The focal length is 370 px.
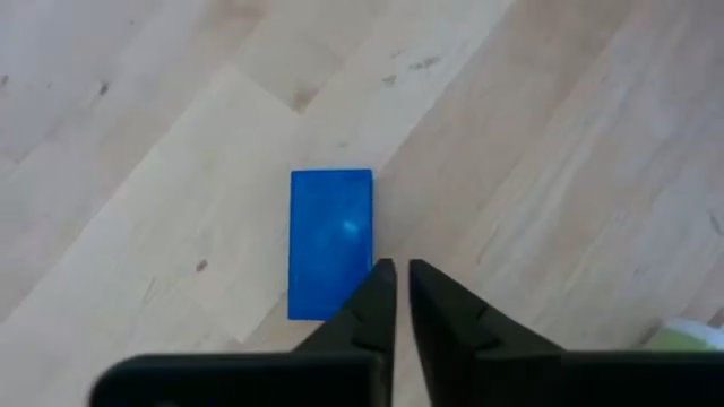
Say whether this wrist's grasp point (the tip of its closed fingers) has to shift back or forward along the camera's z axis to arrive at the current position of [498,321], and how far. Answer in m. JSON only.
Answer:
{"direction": "back", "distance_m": 0.042}

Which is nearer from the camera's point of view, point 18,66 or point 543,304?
point 543,304

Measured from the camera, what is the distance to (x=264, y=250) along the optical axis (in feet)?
0.545

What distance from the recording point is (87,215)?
171mm

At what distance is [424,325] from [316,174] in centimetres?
8.9

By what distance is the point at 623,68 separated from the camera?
0.170 meters

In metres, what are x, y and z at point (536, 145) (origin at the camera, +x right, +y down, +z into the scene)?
(0.079, -0.028, 0.167)

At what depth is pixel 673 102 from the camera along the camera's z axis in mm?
167

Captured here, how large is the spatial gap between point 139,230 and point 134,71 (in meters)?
0.079

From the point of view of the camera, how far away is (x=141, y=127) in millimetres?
175

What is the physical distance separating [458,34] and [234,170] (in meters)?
0.125

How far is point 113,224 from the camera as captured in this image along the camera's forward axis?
0.170 m

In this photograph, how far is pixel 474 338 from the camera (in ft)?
0.202

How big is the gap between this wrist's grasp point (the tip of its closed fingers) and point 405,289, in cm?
5.6

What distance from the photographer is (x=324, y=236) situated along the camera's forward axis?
0.152 metres

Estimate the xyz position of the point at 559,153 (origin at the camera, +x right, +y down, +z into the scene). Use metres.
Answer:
(0.089, -0.025, 0.167)

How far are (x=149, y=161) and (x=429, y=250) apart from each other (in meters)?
0.138

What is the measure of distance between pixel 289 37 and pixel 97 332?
0.164m

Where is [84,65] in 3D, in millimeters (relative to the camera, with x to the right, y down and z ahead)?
(-140, -71, 180)

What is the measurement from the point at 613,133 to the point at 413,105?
0.304ft

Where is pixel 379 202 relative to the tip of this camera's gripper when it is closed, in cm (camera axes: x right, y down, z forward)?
(-0.4, -2.1, 5.7)

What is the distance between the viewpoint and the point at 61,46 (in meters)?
0.182

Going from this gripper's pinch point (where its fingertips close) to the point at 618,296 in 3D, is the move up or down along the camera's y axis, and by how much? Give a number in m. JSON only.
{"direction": "down", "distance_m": 0.020}
